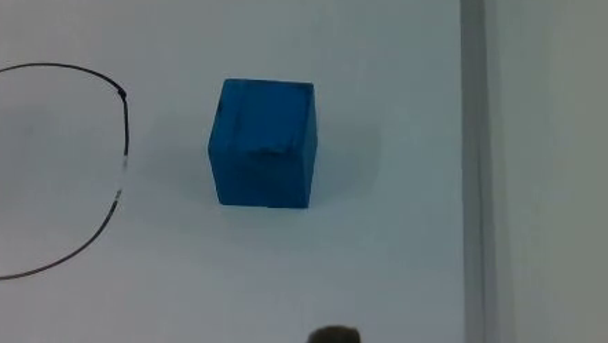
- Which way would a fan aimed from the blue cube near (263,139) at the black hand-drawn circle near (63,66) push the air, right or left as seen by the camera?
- Left.
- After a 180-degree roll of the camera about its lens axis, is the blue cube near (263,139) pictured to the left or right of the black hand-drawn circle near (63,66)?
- Left.
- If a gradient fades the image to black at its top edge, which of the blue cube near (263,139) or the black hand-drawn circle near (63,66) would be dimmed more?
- The black hand-drawn circle.
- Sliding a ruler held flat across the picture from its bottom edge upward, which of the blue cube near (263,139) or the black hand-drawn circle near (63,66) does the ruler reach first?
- The blue cube.
